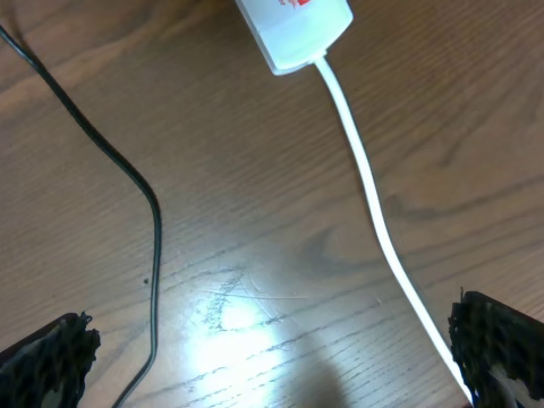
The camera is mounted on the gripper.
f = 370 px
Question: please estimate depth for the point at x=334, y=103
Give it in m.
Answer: ~0.279 metres.

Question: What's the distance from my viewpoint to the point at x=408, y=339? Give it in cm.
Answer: ~30.8 centimetres.

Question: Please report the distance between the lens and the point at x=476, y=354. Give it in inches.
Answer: ~3.4 inches.

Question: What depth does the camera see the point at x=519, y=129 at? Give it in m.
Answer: ~0.294 metres.

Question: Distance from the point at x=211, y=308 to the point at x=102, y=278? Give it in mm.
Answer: ~88 millimetres.

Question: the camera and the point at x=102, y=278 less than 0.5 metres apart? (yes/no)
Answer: Yes.

